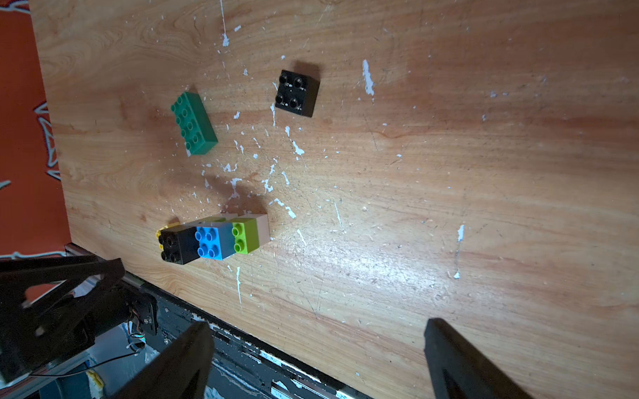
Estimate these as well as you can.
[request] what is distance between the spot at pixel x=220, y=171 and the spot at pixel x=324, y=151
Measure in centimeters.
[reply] Approximately 14.8 centimeters.
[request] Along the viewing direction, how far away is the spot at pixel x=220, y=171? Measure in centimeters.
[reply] Approximately 29.9 centimeters.
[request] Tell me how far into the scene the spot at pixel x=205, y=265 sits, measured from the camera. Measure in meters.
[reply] Approximately 0.345 meters.
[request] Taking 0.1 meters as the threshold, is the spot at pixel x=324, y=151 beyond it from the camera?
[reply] Yep.
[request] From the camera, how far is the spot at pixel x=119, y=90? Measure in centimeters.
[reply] Approximately 37.9 centimeters.
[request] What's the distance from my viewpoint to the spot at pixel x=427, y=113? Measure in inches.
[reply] Approximately 7.2 inches.
